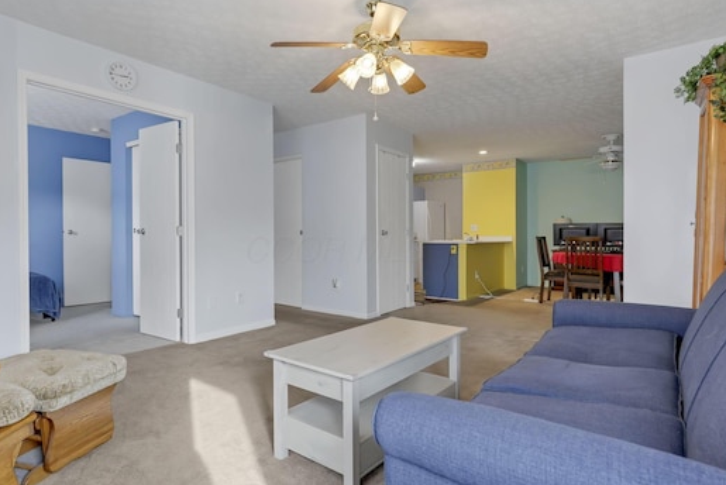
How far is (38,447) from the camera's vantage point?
180 centimetres

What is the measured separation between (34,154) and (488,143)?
625 cm

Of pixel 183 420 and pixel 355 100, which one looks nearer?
pixel 183 420

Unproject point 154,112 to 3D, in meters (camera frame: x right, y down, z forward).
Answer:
(-1.73, -1.08, 3.53)

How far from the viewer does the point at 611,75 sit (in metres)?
3.89

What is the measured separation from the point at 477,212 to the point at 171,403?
6.85 metres

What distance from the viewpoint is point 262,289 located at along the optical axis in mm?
4482

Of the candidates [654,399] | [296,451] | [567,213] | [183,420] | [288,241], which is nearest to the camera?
[654,399]

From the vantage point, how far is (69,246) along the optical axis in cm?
576

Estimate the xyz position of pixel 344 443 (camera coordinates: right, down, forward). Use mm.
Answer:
(-72, 753, 1628)

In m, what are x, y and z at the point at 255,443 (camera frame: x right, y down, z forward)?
(-0.50, 0.93, 1.99)

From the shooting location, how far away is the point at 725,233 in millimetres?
2473

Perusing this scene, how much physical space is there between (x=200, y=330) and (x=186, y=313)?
0.20m

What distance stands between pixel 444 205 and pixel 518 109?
5.02 metres

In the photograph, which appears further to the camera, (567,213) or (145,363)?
(567,213)

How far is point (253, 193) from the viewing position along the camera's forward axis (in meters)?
4.36

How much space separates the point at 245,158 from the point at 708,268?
3641 millimetres

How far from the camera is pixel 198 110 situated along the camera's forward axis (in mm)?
3819

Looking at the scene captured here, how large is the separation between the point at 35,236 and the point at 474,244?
6052 mm

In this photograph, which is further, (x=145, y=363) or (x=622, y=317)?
(x=145, y=363)

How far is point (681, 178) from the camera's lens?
10.9 ft

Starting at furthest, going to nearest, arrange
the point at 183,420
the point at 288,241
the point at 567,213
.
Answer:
the point at 567,213
the point at 288,241
the point at 183,420

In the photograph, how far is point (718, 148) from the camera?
249 cm
